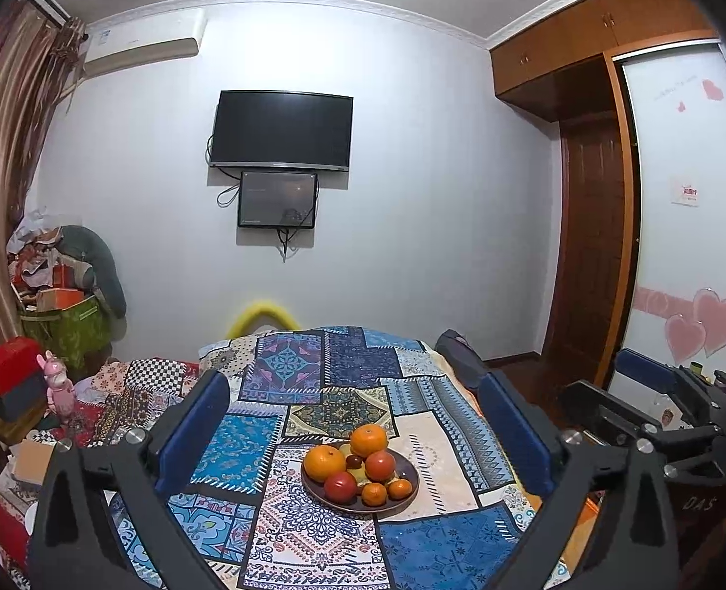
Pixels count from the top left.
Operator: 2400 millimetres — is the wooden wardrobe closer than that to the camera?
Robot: yes
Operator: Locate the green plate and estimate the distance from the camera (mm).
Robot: no green plate in this image
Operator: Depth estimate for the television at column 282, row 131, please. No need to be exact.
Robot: 1323 millimetres
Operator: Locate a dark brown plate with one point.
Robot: column 407, row 468
